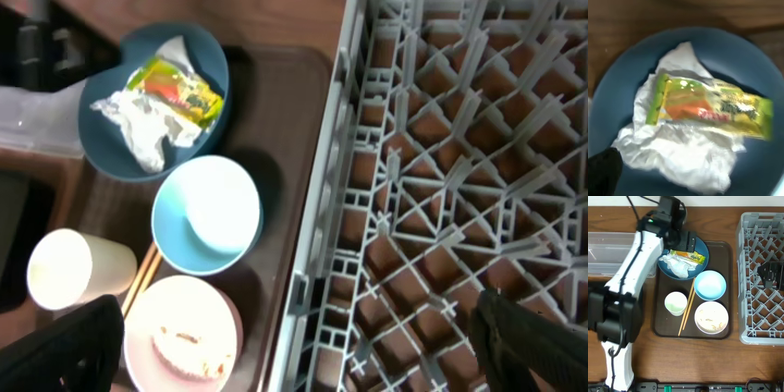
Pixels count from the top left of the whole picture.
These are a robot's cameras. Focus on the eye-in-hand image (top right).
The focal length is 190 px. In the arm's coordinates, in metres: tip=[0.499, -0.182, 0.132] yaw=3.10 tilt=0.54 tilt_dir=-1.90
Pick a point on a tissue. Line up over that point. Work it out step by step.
Tissue: at (678, 155)
Going straight down, the gripper lands at: (690, 129)
Offset right in the image ~ -0.012 m
Offset up in the image ~ -0.029 m
Image right, in the arm's axes = (cos(yaw), sin(yaw)) = (cos(3.10), sin(3.10)) = (-0.999, 0.042)
Image up, in the arm's axes = (-sin(yaw), cos(yaw)) = (-0.042, -0.999)
Move = offset right * image right + offset up * image up = -0.012 * (-0.999, 0.042) + (-0.029) * (-0.042, -0.999) = (0.013, 0.028) m
Target = tip + move = (0.499, -0.182) + (0.013, 0.028) = (0.512, -0.154) m
Distance to move = sqrt(0.013**2 + 0.028**2) = 0.031 m
Lined up before the move (within 0.02 m)? 0.031 >= 0.02, so no
